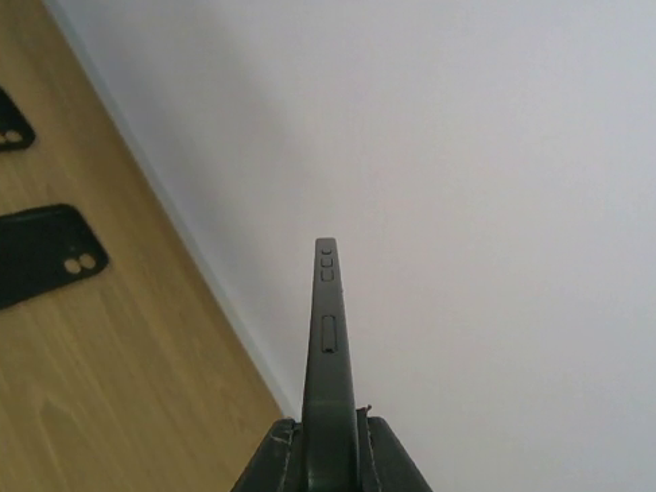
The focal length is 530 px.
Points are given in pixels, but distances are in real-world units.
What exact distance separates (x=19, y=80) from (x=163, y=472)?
1.427 ft

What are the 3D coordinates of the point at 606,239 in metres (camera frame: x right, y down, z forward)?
(0.222, -0.005, 0.417)

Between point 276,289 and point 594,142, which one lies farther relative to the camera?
point 276,289

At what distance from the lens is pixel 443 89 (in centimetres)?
46.1

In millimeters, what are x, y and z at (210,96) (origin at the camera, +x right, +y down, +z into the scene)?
(-130, -166, 592)

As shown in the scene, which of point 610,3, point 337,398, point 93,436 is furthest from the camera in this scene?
point 93,436

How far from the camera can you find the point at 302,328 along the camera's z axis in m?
0.586

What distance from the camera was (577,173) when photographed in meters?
0.420

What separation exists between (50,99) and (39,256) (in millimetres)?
214

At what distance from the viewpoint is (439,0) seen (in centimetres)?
45.0

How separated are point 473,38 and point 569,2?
0.243 feet

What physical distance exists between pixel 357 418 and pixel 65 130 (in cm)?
58.9

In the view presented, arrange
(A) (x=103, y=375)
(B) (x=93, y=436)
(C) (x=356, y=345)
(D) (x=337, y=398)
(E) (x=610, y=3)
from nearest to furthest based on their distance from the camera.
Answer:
(D) (x=337, y=398) → (E) (x=610, y=3) → (B) (x=93, y=436) → (A) (x=103, y=375) → (C) (x=356, y=345)

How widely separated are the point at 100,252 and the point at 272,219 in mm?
179

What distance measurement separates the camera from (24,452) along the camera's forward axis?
375 millimetres

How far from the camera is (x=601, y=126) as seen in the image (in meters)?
0.406

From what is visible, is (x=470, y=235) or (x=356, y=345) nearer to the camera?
(x=470, y=235)

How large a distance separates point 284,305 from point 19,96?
0.356 metres

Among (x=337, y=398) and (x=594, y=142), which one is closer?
(x=337, y=398)

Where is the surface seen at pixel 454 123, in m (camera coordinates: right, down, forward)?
(0.110, -0.106, 0.462)

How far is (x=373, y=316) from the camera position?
1.762ft

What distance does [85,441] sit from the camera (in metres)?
0.411

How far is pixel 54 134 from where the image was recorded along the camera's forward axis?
56.1 centimetres
